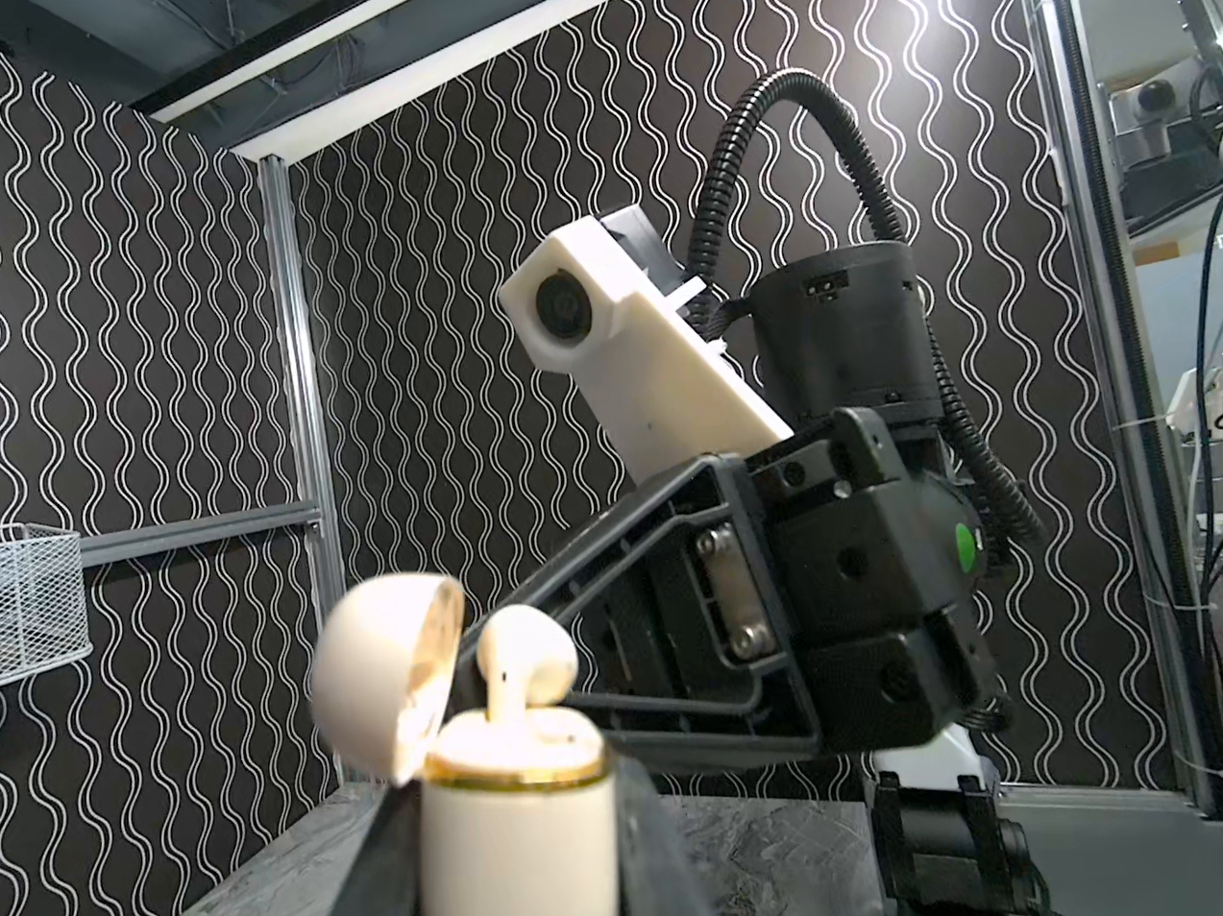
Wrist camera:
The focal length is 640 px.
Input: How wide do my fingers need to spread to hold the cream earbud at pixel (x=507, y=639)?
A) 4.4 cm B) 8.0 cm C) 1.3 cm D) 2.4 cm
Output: C) 1.3 cm
